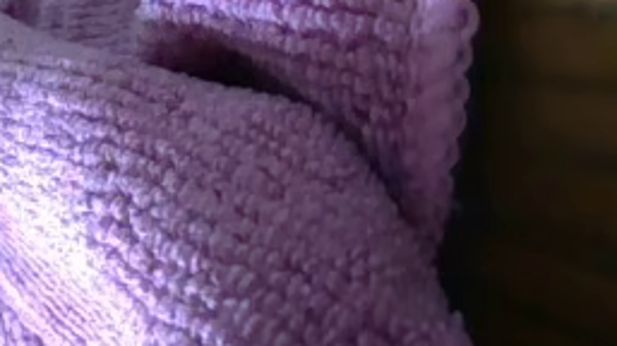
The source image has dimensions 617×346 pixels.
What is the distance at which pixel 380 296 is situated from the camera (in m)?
0.066

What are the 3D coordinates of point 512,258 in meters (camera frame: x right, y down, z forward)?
(0.018, 0.008, 0.071)

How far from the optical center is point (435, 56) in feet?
0.225

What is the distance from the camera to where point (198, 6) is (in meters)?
0.086

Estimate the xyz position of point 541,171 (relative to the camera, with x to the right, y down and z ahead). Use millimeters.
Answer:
(19, 0, 66)

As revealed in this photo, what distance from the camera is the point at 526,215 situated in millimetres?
68

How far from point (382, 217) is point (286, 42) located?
0.067 feet

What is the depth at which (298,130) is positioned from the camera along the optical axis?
3.00 inches

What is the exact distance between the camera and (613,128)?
0.194 feet

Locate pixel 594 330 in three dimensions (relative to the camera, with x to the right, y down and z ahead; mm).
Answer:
(23, 13, 65)

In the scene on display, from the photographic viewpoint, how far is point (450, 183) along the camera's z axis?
0.241 feet

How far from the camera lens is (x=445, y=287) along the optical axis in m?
0.079

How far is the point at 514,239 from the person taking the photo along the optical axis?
0.229 feet
